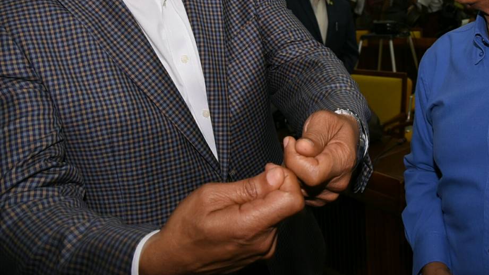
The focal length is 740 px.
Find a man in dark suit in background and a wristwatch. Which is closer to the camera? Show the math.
Man in dark suit in background: pixel (323, 5), depth ≈ 324.1 cm
Wristwatch: pixel (362, 134), depth ≈ 94.3 cm
Depths: 94.3 < 324.1
Closer: wristwatch
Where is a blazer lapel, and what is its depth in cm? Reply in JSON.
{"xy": [119, 34], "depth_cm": 97.1}
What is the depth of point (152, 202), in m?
0.970
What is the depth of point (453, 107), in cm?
122.1
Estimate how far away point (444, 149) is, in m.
1.220
